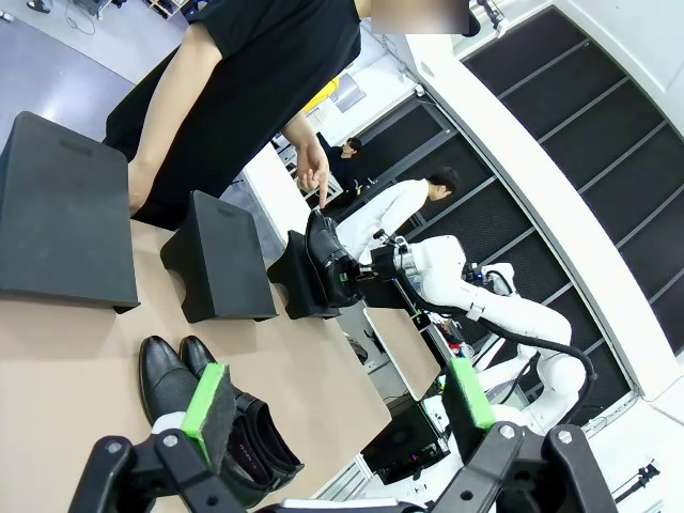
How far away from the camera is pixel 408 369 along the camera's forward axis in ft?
7.190

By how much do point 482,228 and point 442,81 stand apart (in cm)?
196.7

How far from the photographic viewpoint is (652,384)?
300.5cm

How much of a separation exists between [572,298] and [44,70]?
5.365 m

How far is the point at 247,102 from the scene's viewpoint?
0.737 meters

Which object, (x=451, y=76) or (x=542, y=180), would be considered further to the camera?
(x=451, y=76)

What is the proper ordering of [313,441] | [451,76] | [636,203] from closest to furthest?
[313,441]
[636,203]
[451,76]

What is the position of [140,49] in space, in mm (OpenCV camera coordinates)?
(-2126, -2251, 3283)

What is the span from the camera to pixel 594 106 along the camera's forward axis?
363.8 cm

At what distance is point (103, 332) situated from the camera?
1.490 ft

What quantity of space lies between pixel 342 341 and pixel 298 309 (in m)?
0.275

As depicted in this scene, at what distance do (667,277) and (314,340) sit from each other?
13.585ft

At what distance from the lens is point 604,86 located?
3.582 meters

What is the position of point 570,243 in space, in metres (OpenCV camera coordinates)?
(2.486, -0.209, 3.711)

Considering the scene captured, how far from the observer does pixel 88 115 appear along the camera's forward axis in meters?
2.118

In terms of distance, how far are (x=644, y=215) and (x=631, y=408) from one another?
6.883ft

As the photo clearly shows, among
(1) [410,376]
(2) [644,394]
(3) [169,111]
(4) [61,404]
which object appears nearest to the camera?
(4) [61,404]

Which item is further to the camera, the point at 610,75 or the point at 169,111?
the point at 610,75

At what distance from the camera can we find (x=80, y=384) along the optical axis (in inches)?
14.80

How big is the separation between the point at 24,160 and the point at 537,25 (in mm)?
5615

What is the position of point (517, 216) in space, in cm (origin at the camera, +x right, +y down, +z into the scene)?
(209.2, -54.5, 426.0)

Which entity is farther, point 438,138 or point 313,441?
point 438,138

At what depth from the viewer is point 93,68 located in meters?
2.416
